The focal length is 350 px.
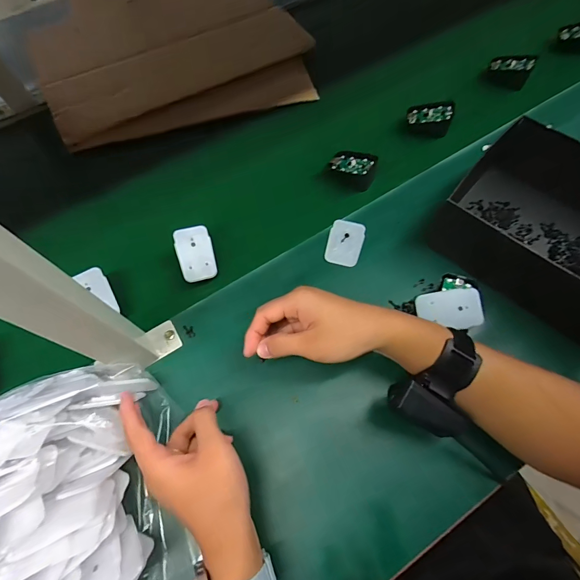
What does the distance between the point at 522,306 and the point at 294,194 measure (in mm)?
435

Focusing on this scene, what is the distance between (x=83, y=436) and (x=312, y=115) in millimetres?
591

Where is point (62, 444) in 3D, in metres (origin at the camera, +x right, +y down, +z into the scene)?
(-0.222, 0.151, 0.337)

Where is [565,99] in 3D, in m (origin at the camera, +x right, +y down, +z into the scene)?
(0.716, -0.494, 0.898)

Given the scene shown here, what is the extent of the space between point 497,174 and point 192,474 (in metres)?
0.533

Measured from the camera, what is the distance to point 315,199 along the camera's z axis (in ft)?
2.195

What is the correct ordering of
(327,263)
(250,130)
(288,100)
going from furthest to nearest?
(250,130) > (288,100) > (327,263)

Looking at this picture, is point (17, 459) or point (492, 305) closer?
point (17, 459)

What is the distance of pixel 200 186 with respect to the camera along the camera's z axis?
72.4 centimetres

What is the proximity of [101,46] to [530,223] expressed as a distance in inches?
36.23

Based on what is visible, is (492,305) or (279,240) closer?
(492,305)

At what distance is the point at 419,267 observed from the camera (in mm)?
456

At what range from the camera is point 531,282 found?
1.254 feet

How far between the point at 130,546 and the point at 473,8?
1.485 metres

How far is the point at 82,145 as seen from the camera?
1.831 feet

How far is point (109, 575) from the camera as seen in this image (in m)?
0.302

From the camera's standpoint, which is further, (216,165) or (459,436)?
(216,165)

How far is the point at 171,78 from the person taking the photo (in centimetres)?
68.9

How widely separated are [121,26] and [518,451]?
1.007 m

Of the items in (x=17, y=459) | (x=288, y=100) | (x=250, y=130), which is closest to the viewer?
(x=17, y=459)

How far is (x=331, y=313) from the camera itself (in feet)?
1.037

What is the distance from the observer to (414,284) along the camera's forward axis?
44.2 cm

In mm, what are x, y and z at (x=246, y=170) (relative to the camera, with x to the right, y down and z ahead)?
(-89, -243, 704)
